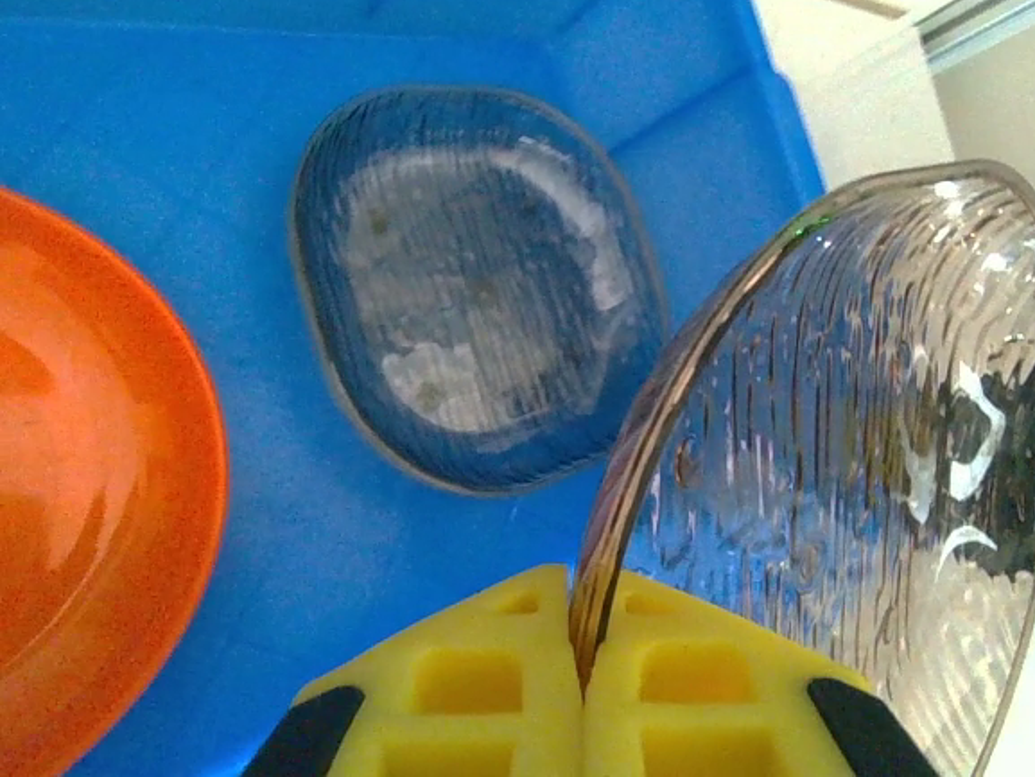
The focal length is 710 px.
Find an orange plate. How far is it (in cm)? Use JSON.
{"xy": [90, 508], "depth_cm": 17.4}
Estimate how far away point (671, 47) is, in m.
0.265
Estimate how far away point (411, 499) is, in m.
0.233
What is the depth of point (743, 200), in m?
0.255
